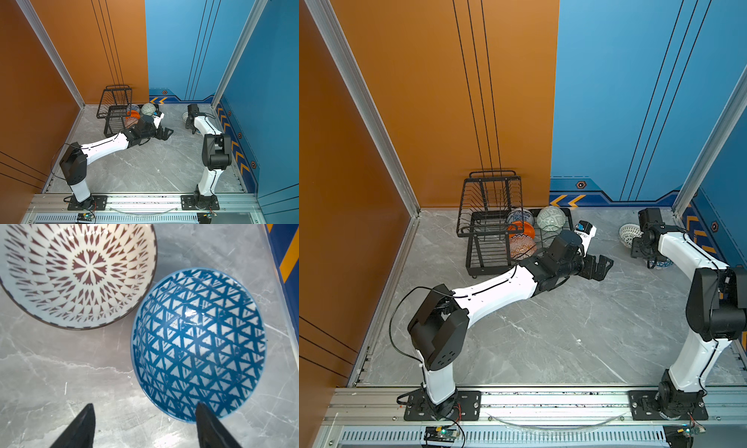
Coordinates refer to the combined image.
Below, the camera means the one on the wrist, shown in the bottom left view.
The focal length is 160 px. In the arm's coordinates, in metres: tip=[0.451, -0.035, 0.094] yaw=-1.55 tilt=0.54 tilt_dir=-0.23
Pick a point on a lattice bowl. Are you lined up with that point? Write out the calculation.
Lattice bowl: pixel (71, 255)
Where the gripper would land: (133, 374)
Gap right in the picture ≈ -0.062 m
Gap up in the picture ≈ 0.114 m
Picture right, in the arm's axes = (cos(yaw), sin(yaw)) = (cos(-1.55), sin(-1.55)) = (0.021, -1.000)
Picture up, in the arm's axes = (-sin(yaw), cos(yaw)) = (1.000, 0.021)
Move = gap right × picture right + gap up × picture up = -0.062 × (0.021, -1.000) + 0.114 × (1.000, 0.021) = (0.113, 0.064) m
Target = tip + move = (0.451, -0.035) + (0.113, 0.064) = (0.564, 0.029) m
Distance to move = √(0.113² + 0.064²) = 0.130 m
Lined up (within 0.02 m)? 0.130 ≥ 0.02, so no
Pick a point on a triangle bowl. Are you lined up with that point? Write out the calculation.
Triangle bowl: pixel (197, 343)
Where the gripper would land: (133, 374)
Gap right in the picture ≈ 0.070 m
Gap up in the picture ≈ 0.032 m
Picture right, in the arm's axes = (cos(yaw), sin(yaw)) = (cos(-1.55), sin(-1.55)) = (0.021, -1.000)
Picture up, in the arm's axes = (-sin(yaw), cos(yaw)) = (1.000, 0.021)
Move = gap right × picture right + gap up × picture up = 0.070 × (0.021, -1.000) + 0.032 × (1.000, 0.021) = (0.033, -0.069) m
Target = tip + move = (0.451, -0.035) + (0.033, -0.069) = (0.484, -0.104) m
Distance to move = √(0.033² + (-0.069)²) = 0.076 m
Lined up (within 0.02 m)? 0.076 ≥ 0.02, so no
